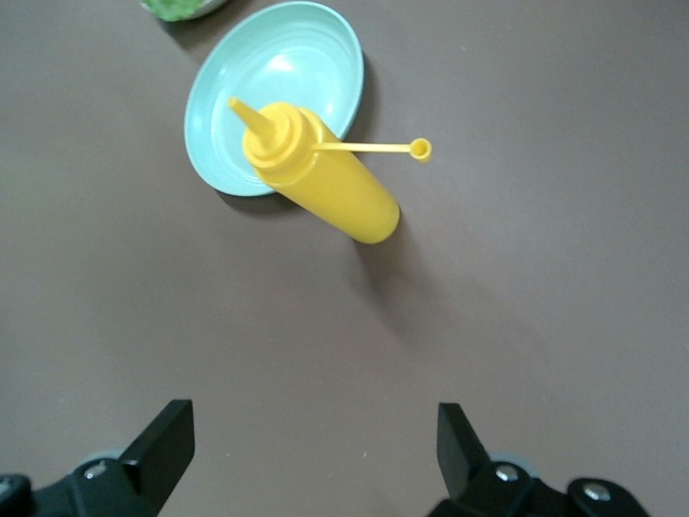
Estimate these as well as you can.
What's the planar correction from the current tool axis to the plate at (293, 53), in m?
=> To line the gripper up with the plate at (293, 53) in its own frame, it should move 0.040 metres to the left and 0.235 metres up.
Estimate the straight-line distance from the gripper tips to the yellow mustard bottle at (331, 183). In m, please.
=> 0.129 metres.
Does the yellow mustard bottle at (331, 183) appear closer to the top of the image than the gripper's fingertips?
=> Yes.
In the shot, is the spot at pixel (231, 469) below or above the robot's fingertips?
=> In the shot, the spot at pixel (231, 469) is below the robot's fingertips.
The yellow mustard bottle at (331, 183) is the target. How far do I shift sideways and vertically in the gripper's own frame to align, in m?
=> It's 0.002 metres to the right and 0.094 metres up.
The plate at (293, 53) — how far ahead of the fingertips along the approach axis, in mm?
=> 278 millimetres ahead.
